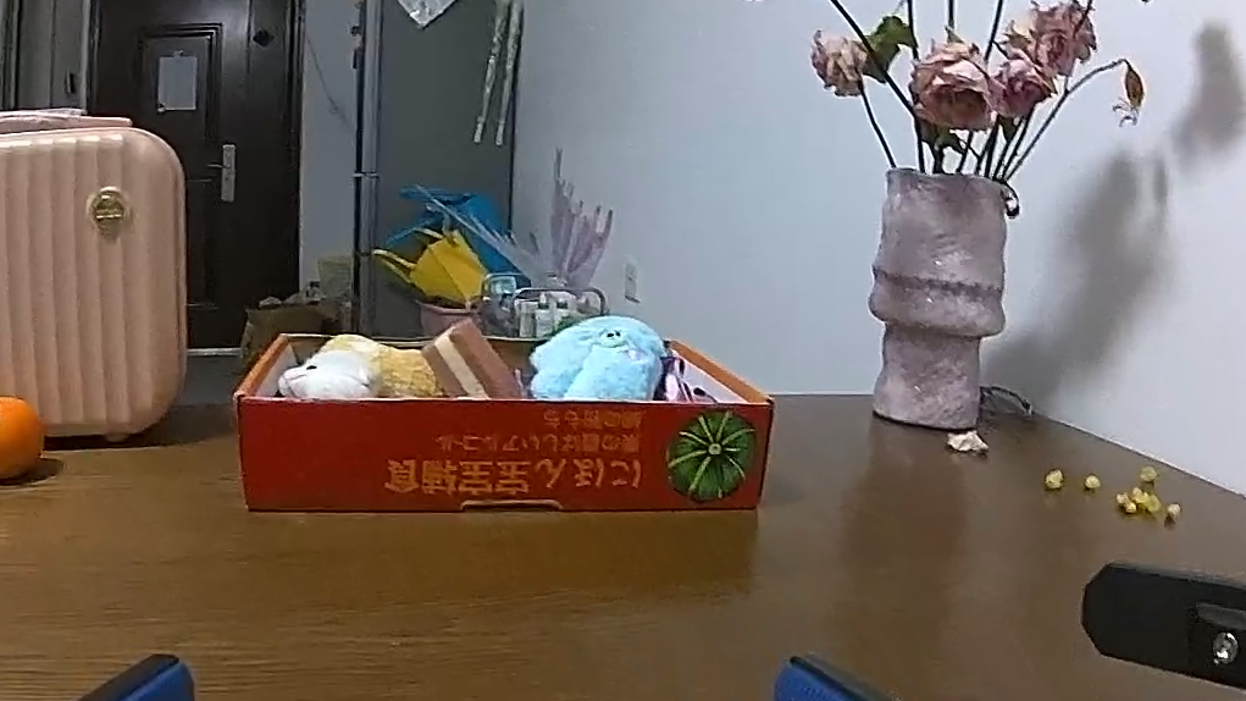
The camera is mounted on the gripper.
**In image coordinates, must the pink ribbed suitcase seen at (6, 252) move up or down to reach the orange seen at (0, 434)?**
down

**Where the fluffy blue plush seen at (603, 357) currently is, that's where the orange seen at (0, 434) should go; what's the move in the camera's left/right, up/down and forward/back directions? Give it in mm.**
right by 401, then up by 48, then forward by 20

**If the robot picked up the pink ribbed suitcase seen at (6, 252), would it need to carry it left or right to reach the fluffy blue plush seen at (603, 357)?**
right

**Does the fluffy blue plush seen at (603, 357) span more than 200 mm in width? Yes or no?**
No.

